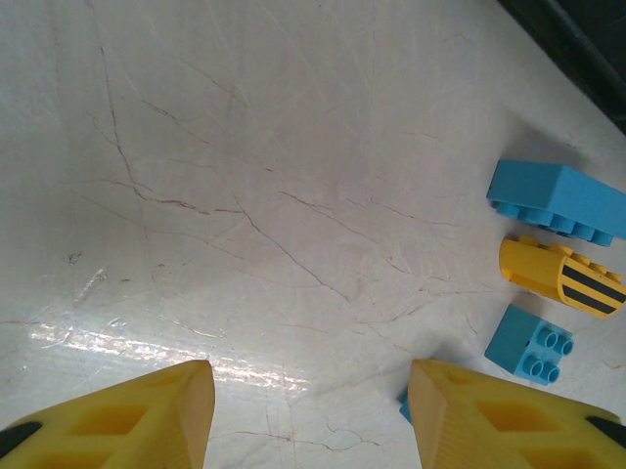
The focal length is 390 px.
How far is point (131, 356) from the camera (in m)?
0.132
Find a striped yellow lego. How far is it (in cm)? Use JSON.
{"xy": [562, 277], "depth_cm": 16.6}
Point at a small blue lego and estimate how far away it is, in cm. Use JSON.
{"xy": [528, 342], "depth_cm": 19.0}
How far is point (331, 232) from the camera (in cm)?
15.2
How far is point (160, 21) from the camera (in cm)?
11.3
